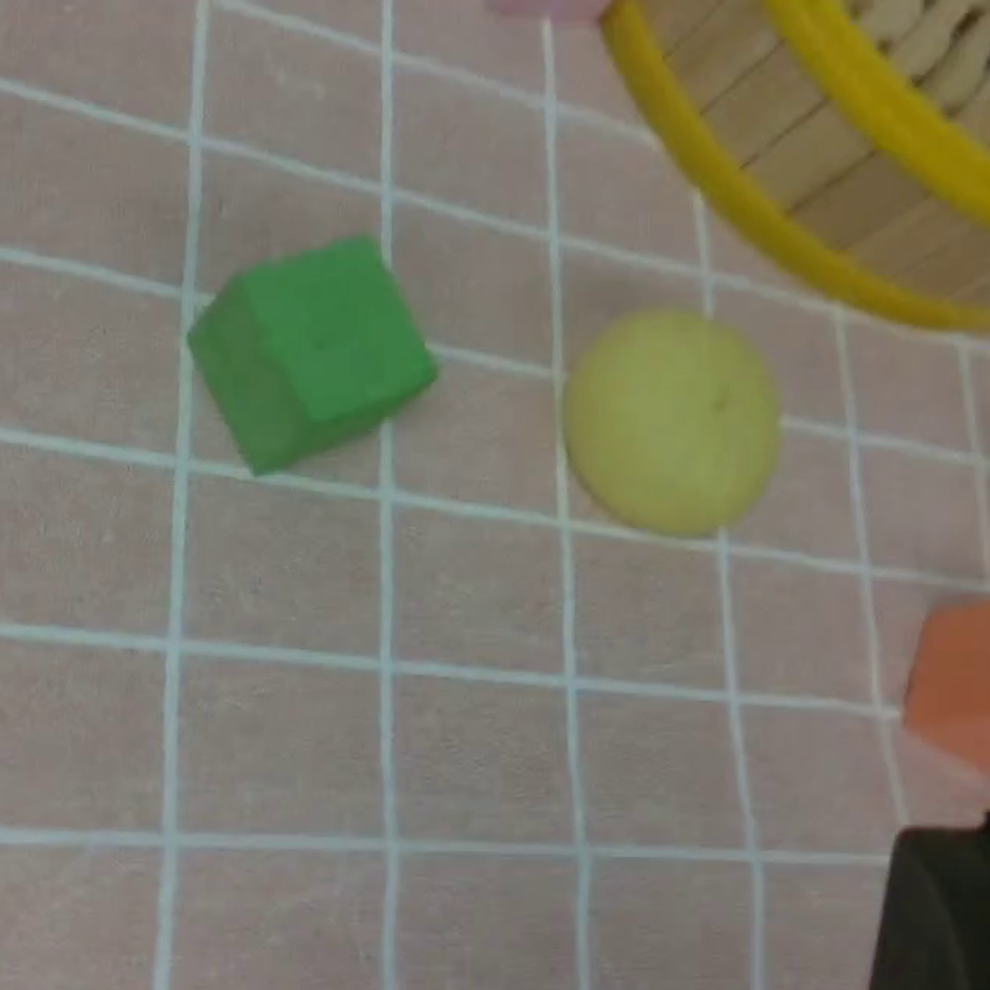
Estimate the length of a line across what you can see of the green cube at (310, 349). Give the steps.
Real size ~ 4.5 cm
Opposite edges: (214, 397), (405, 303)
Size in pixels = sqrt((405 - 214)**2 + (397 - 303)**2) = 213 px
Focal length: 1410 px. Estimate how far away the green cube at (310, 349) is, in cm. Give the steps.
Distance = focal length * real size / size in pixels = 1410 * 4.5 / 213 = 29.8 cm
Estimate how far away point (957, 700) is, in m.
0.358
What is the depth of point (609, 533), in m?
0.346
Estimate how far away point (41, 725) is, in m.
0.267
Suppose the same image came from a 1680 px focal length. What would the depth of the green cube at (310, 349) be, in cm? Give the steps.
Distance = focal length * real size / size in pixels = 1680 * 4.5 / 213 = 35.5 cm
